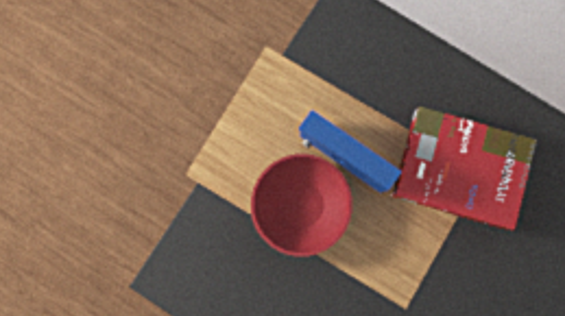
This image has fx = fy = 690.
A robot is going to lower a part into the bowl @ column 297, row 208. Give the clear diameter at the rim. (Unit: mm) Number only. 130
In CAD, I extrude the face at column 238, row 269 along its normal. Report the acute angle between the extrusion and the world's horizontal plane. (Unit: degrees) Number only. 90
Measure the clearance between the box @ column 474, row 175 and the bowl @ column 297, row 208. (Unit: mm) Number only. 59
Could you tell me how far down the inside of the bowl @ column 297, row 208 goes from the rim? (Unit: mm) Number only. 40
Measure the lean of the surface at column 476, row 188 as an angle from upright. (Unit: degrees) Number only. 90
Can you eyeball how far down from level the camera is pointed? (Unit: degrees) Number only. 85
